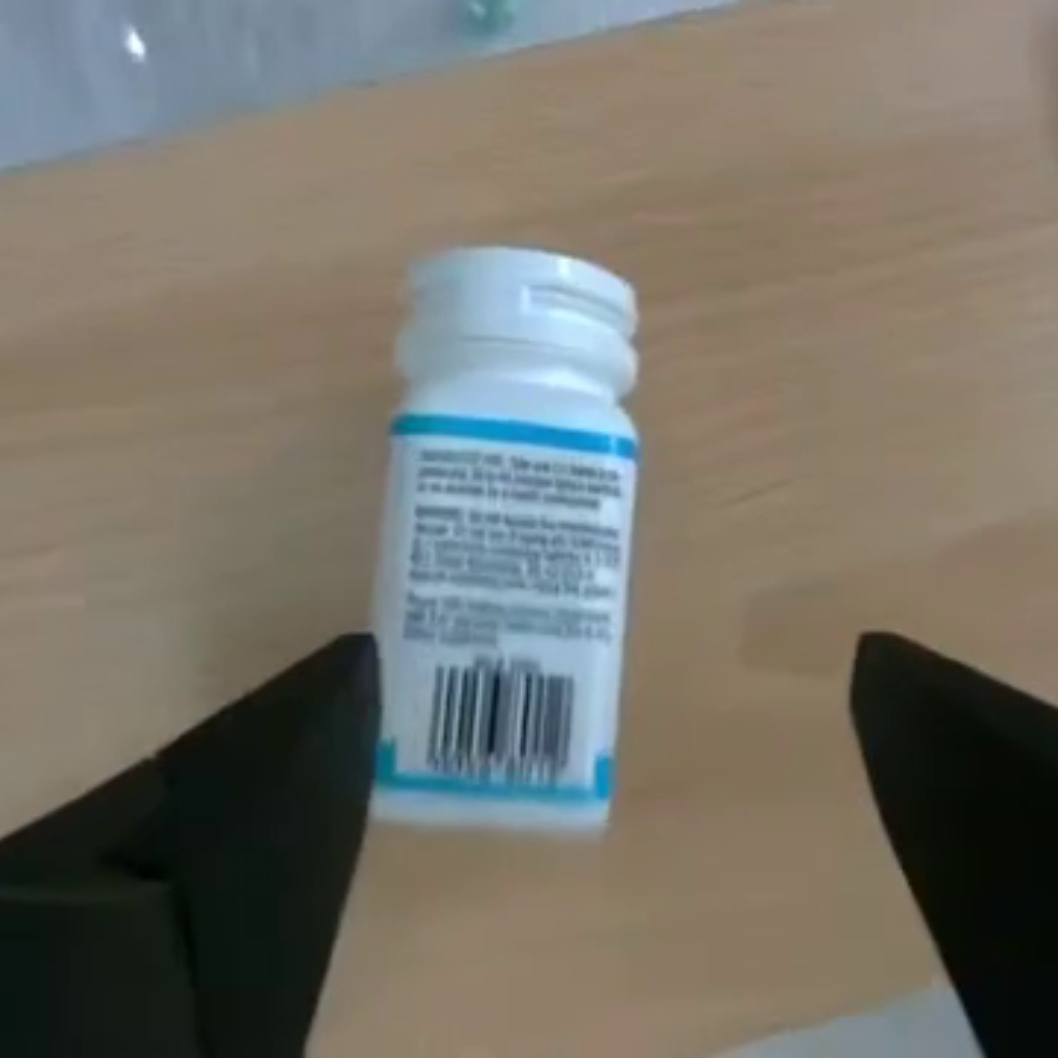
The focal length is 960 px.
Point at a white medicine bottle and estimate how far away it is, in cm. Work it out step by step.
Position in the image: (504, 530)
Edge pixels: (484, 825), (526, 251)
Span in the image = √((526 − 484)² + (825 − 251)²) = 576 px
Real span ≈ 7.6 cm
Depth = focal length × real span / span in the image = 960 × 7.6 / 576 = 12.7 cm
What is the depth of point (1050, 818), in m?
0.072
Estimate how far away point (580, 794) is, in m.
0.123
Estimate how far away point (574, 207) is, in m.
0.183
